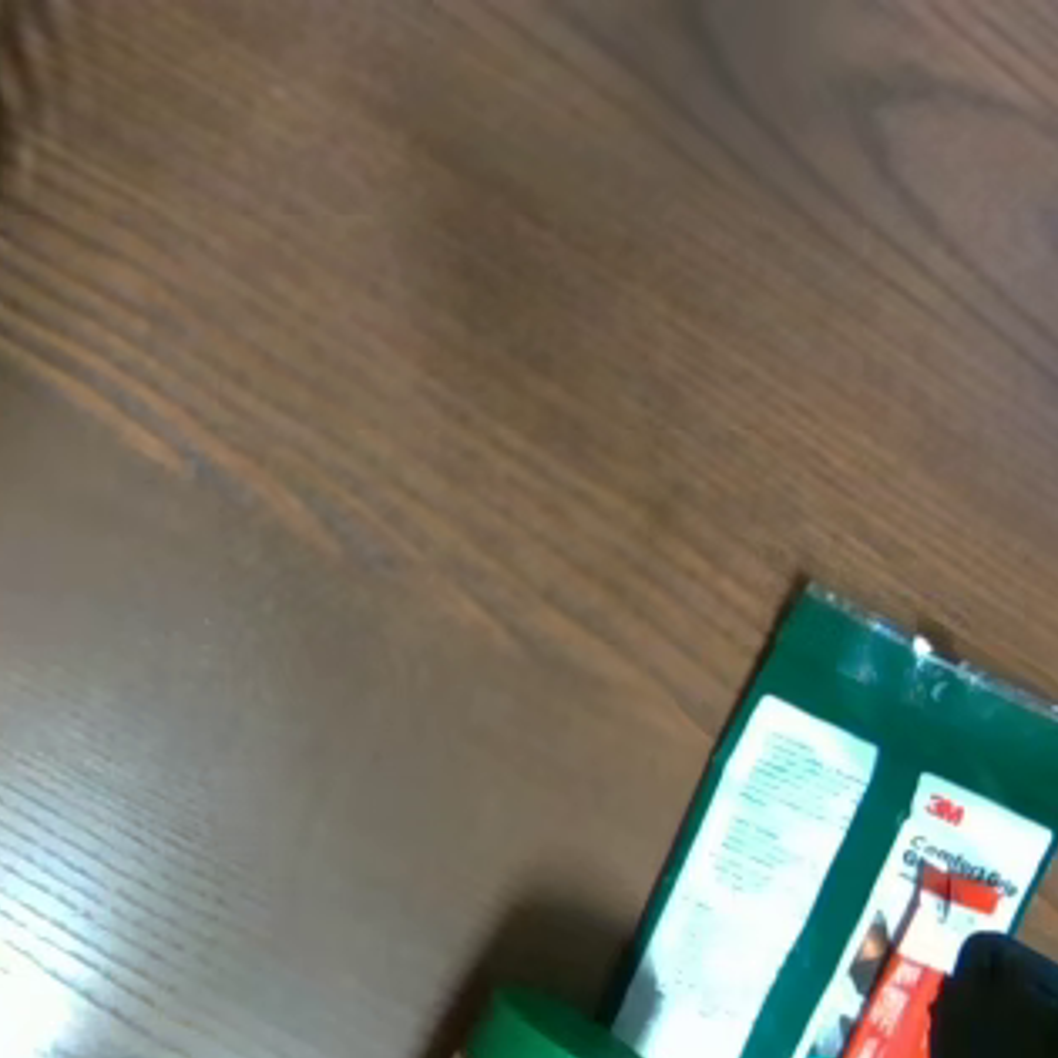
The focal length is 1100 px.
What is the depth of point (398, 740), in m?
0.39
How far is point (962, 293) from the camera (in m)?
0.42
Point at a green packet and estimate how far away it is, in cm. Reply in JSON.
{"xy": [898, 774], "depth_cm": 41.1}
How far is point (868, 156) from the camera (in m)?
0.42
